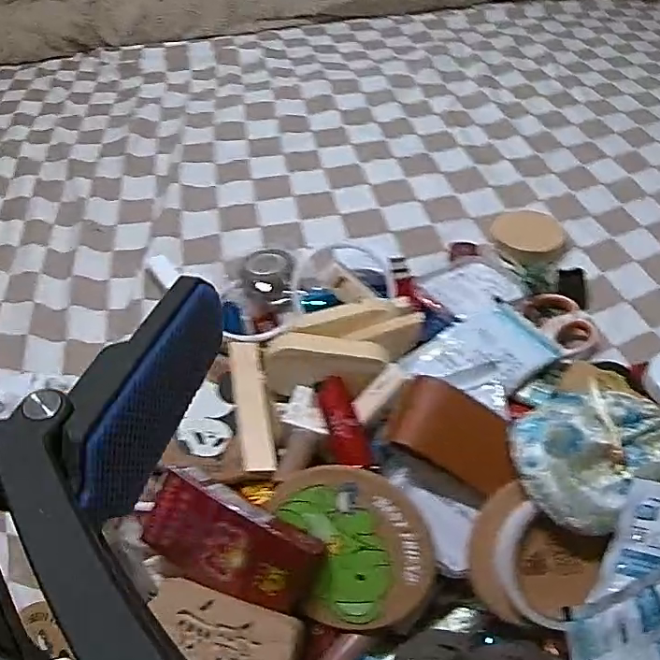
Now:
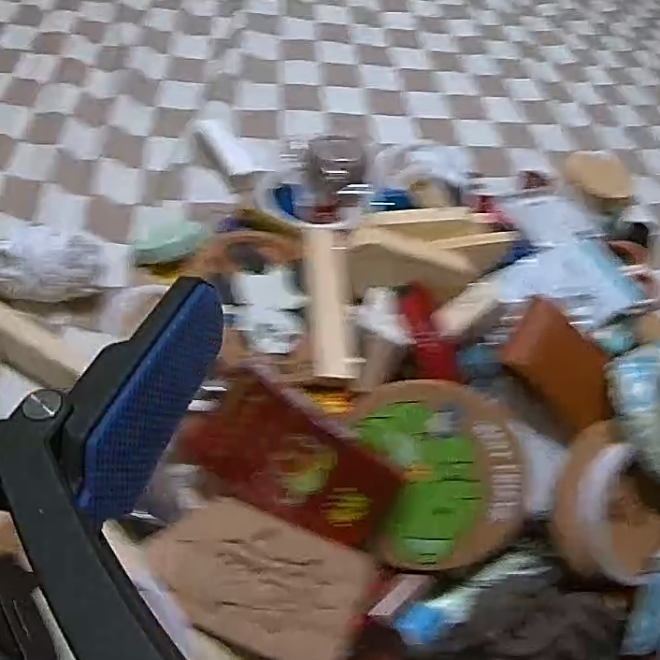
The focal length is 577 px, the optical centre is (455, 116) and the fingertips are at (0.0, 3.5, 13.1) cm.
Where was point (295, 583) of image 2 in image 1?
[237, 644]
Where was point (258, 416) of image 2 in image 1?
[190, 510]
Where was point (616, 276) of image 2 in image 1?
[532, 334]
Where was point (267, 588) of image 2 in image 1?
[217, 649]
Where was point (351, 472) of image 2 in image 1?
[268, 550]
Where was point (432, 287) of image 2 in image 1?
[350, 377]
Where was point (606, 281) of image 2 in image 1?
[523, 342]
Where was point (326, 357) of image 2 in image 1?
[250, 454]
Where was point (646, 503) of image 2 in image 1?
[572, 552]
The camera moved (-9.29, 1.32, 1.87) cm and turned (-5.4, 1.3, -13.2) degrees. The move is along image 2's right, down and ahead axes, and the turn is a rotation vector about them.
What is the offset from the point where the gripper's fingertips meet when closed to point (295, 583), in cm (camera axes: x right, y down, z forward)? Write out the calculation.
Match in image 1: (237, 644)
Lens distortion: too large to triangulate
Depth by eye: about 16.4 cm
Right of the camera: about -6.3 cm
Down from the camera: about 18.3 cm
From the fingertips = (right, down, depth) - fingertips = (-6.3, 18.3, 16.4) - (0.0, 3.5, 13.1) = (-6.3, 14.8, 3.3) cm
Between the fingers? no
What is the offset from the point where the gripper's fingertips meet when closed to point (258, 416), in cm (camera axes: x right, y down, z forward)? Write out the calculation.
Match in image 1: (190, 510)
Lens distortion: too large to triangulate
Depth by eye: about 20.7 cm
Right of the camera: about -8.2 cm
Down from the camera: about 12.5 cm
From the fingertips = (right, down, depth) - fingertips = (-8.2, 12.5, 20.7) - (0.0, 3.5, 13.1) = (-8.2, 9.0, 7.6) cm
Between the fingers? no
